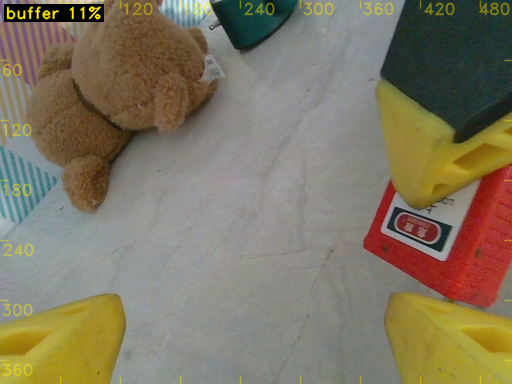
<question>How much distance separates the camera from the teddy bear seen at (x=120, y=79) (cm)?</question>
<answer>28.2 cm</answer>
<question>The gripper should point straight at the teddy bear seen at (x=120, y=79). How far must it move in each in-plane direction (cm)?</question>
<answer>11.9 cm left; 4.1 cm up</answer>
